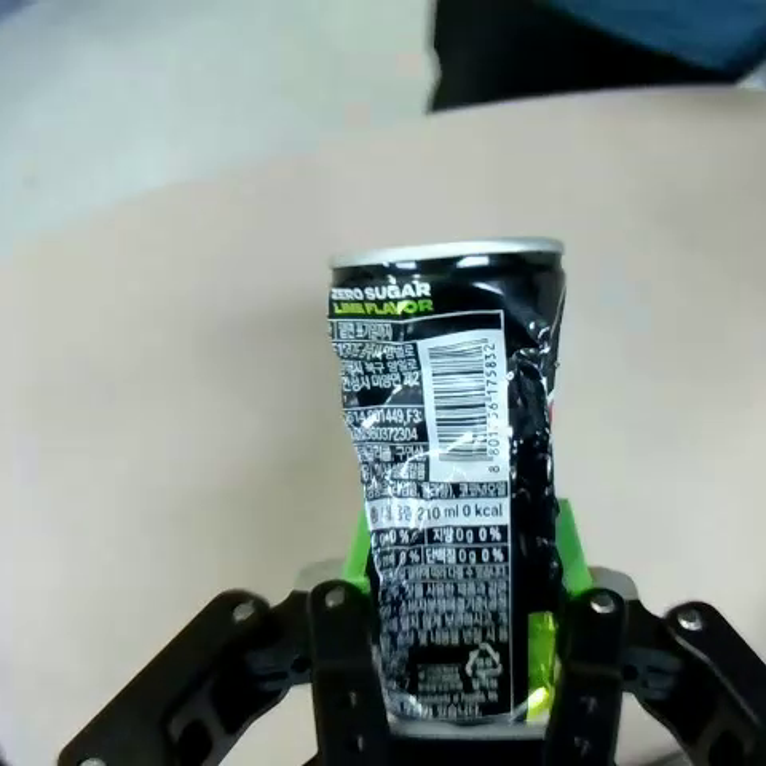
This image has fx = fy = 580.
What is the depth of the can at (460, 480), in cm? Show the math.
Actual span ≈ 3.9 cm
Opposite edges: (361, 480), (552, 480)
Span in pixels = 552 - 361 = 191 px
Depth = focal length × actual span / span in pixels = 580 × 3.9 / 191 = 11.8 cm
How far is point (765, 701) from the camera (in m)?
0.073
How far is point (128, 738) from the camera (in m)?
0.073
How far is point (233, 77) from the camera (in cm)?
108.4
